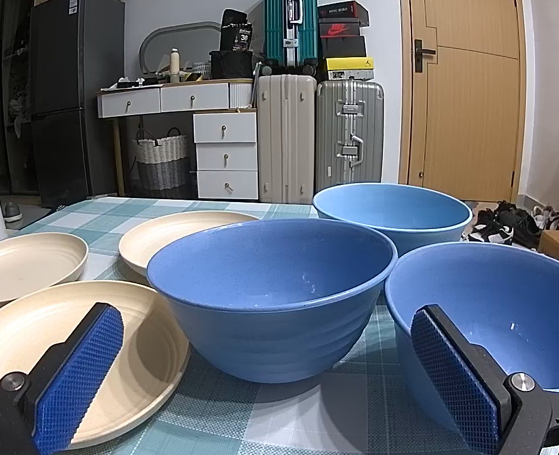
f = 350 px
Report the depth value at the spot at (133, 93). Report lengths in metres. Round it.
The spot at (133, 93) sits about 1.99m away.
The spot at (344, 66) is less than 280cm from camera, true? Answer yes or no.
Yes.
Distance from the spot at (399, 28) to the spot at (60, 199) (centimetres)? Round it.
I'd say 285cm.
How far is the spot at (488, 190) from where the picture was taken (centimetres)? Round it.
Close to 249cm.
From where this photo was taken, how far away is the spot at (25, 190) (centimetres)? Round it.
Depth: 247cm.
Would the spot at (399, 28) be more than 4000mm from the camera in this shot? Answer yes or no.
No.
